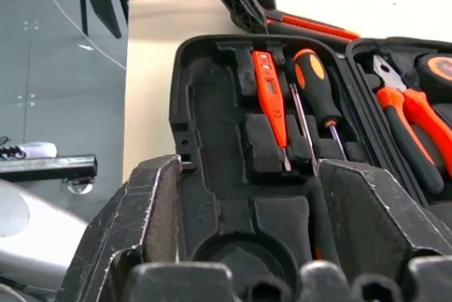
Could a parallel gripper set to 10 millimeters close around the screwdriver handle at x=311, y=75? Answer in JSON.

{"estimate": false}

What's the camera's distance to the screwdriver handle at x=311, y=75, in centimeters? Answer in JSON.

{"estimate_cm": 30}

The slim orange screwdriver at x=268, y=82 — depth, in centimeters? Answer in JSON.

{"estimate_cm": 30}

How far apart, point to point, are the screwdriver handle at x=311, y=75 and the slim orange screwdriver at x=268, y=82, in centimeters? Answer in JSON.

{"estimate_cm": 4}

